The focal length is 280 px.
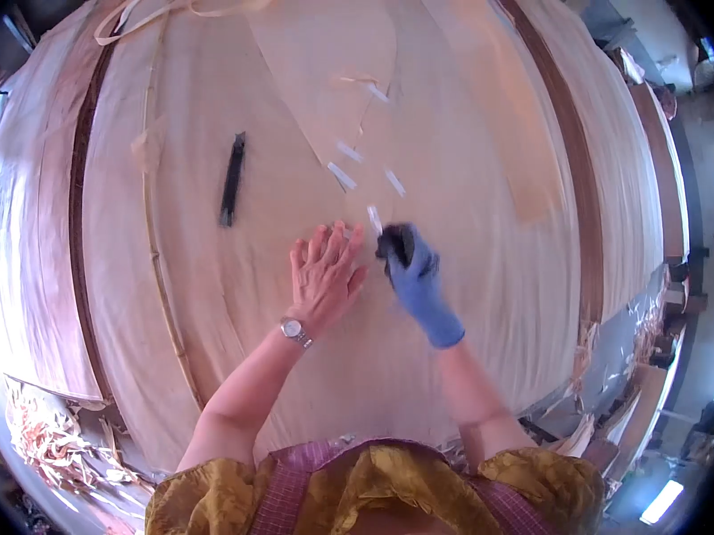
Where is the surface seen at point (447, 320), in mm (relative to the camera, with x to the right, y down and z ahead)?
(120, 71, 347)

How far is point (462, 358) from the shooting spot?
0.35m

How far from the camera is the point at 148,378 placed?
371 mm

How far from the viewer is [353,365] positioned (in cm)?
47.1

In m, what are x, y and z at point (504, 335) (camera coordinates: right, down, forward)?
(0.337, 0.159, 0.550)

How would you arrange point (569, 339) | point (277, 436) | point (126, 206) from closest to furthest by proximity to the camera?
point (126, 206) → point (277, 436) → point (569, 339)

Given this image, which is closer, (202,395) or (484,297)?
(202,395)

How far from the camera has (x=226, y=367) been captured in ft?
1.35

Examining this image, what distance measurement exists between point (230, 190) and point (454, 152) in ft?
1.42

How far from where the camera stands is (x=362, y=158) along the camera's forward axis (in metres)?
0.46

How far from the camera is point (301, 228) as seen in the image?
439 millimetres

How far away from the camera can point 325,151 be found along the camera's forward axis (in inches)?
17.31

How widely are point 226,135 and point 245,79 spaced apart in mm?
123

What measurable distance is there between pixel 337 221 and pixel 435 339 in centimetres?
24.0

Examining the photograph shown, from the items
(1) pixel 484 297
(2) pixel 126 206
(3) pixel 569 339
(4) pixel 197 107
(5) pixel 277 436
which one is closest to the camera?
(2) pixel 126 206

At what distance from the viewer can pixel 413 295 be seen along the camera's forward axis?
35.3cm

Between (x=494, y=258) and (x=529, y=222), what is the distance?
14.6cm

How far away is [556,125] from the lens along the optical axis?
0.60 meters

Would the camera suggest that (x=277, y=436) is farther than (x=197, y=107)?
Yes

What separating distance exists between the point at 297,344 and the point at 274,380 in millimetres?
64

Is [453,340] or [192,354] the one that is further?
[192,354]

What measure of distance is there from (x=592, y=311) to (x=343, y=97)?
157.4 cm

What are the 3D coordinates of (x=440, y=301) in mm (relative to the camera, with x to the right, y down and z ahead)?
(111, 45, 351)
